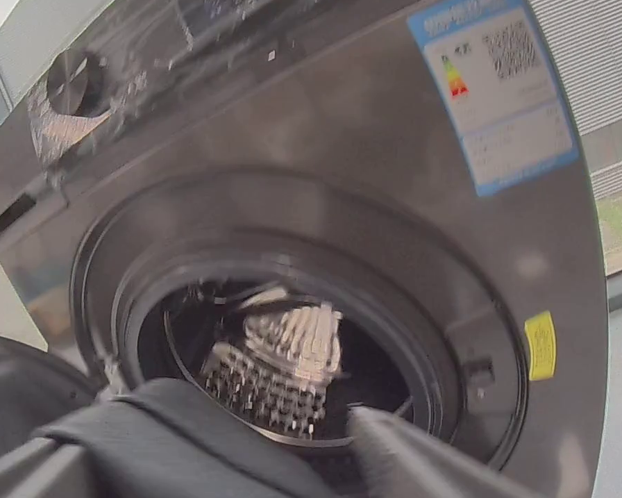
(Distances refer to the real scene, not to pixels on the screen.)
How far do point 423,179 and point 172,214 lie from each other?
0.19m

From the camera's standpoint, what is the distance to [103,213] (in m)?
0.28

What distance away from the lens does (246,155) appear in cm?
23.1

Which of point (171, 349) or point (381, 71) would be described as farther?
point (171, 349)

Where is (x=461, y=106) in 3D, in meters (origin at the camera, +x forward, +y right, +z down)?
(0.193, 0.088, -0.078)

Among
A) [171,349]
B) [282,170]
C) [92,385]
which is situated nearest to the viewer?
[282,170]

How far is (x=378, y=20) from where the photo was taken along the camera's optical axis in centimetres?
18.2

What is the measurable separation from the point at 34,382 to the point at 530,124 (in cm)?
48.8

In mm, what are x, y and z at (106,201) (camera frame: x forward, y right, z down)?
(272, -173, -40)

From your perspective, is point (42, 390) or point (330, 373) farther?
point (330, 373)

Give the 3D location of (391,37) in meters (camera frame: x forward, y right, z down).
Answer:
(0.184, 0.050, -0.116)

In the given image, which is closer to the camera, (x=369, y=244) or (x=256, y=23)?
(x=256, y=23)

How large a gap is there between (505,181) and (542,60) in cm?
7.1

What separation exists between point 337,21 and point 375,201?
0.362 feet

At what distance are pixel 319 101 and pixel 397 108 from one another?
4.6 centimetres

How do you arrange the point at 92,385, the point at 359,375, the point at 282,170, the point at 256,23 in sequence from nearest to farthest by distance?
1. the point at 256,23
2. the point at 282,170
3. the point at 92,385
4. the point at 359,375

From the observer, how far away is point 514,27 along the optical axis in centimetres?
17.0

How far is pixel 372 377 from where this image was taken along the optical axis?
57.8cm

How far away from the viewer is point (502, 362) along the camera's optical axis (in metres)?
0.26

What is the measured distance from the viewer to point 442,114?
198 mm

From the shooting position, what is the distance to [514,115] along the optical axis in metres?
0.19

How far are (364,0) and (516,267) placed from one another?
0.18 meters

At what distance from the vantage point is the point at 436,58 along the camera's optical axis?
0.18 m
